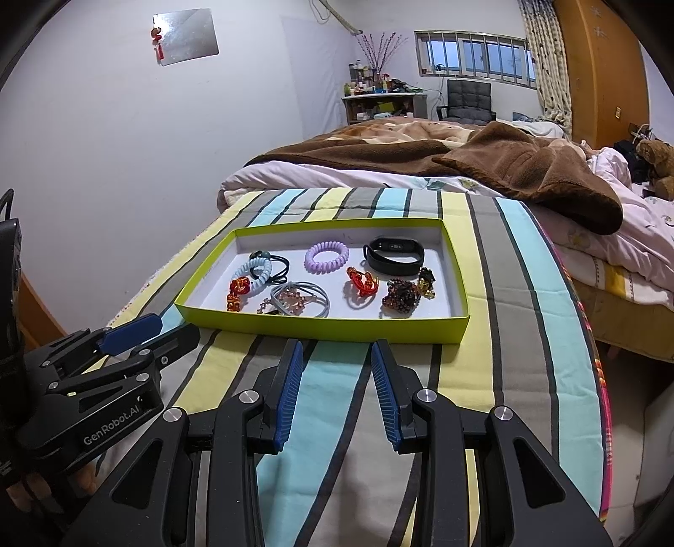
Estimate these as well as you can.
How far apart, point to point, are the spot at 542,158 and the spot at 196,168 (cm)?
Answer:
Around 149.3 cm.
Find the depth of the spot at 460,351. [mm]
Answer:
Around 184 mm.
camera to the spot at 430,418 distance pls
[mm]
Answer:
Around 67 mm.
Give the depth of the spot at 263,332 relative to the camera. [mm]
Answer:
Around 224 mm.
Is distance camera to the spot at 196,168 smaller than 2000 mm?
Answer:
Yes.
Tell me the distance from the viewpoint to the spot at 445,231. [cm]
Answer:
Around 26.1 cm.
